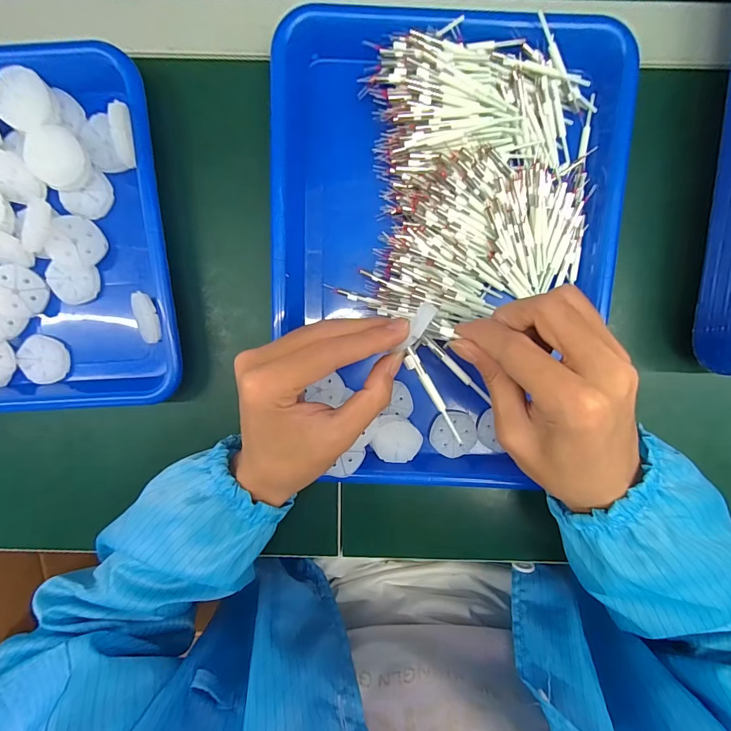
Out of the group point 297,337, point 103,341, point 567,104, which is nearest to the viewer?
point 297,337

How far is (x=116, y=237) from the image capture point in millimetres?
332

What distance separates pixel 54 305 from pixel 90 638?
0.251 metres

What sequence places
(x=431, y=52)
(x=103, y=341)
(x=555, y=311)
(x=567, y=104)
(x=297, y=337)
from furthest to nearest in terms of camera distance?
(x=103, y=341) > (x=567, y=104) > (x=431, y=52) > (x=297, y=337) > (x=555, y=311)

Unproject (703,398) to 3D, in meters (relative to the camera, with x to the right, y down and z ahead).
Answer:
(0.285, 0.029, 0.319)

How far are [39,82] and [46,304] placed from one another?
0.498 feet

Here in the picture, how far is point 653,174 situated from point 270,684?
46.5cm

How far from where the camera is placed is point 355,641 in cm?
30.8

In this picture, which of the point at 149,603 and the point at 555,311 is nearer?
the point at 555,311

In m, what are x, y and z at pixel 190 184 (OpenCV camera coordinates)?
(-0.133, -0.137, 0.327)

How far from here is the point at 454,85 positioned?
0.267 metres

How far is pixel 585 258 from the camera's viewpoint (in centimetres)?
30.6

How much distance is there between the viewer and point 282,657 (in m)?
0.264

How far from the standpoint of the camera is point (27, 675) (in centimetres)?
24.6

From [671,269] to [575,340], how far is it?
0.200 meters

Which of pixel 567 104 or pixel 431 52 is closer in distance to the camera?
pixel 431 52

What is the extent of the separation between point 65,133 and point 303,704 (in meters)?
0.420

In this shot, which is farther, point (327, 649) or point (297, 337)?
point (327, 649)

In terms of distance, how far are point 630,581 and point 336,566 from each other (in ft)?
0.923

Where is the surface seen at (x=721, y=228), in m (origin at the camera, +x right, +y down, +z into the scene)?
(0.249, -0.094, 0.273)

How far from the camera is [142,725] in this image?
22.6 centimetres

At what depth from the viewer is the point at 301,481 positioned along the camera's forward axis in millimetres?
246

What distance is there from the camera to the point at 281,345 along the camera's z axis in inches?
8.97
